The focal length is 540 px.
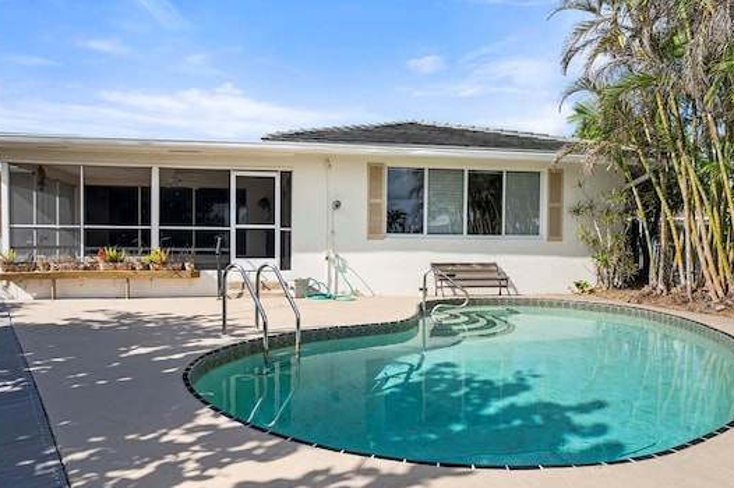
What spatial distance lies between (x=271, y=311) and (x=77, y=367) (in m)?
3.92

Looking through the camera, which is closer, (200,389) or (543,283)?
(200,389)

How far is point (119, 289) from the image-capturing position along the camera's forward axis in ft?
33.2

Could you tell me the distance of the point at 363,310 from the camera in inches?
363

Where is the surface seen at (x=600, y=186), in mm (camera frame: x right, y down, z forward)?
(5243, -1300, 12391)

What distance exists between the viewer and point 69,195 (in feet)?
36.3

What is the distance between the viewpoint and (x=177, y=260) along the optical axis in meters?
10.7

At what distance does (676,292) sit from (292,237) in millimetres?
7560

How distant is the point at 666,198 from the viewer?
36.9ft

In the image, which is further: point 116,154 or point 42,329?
point 116,154

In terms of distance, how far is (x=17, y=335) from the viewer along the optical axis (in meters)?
6.53

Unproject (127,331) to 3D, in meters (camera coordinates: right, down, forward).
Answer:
(-3.21, 1.17, 7.01)

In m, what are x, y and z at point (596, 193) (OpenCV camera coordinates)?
(5.14, -1.14, 12.37)

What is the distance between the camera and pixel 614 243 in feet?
39.0

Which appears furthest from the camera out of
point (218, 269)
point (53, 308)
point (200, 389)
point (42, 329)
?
point (218, 269)

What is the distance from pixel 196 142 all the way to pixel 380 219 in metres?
3.95

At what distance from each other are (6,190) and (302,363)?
728 centimetres

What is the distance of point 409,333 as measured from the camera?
830 cm

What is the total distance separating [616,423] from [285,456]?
320 centimetres

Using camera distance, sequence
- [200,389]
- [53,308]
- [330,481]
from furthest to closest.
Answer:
[53,308]
[200,389]
[330,481]

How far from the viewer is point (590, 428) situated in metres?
4.75

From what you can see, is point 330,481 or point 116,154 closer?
point 330,481

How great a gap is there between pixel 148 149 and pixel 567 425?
27.7 feet
